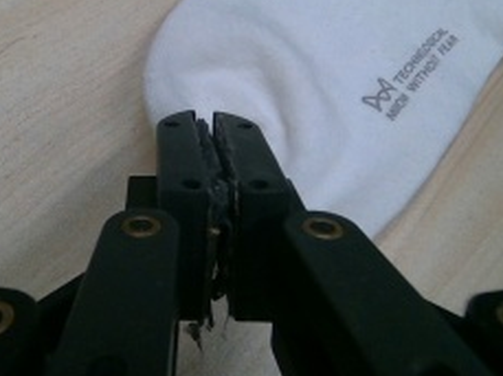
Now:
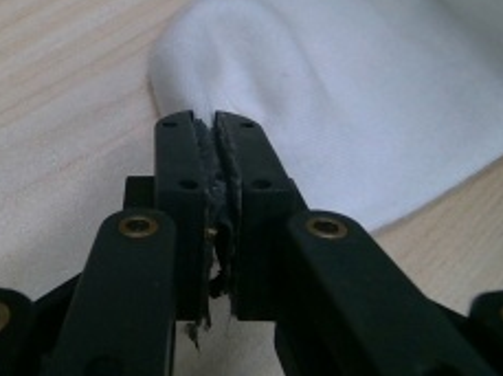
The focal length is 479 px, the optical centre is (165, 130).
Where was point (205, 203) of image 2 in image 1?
on the gripper
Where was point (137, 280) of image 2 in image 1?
on the gripper
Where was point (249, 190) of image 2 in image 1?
on the gripper
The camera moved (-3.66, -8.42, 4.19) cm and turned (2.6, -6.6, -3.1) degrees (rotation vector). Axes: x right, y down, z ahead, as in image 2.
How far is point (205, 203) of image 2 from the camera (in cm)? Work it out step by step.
Match in image 1: it moves with the camera, so can't triangulate
Depth ≈ 7.5 cm
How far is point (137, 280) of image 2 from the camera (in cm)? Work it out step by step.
Match in image 1: it moves with the camera, so can't triangulate
Depth ≈ 6.0 cm
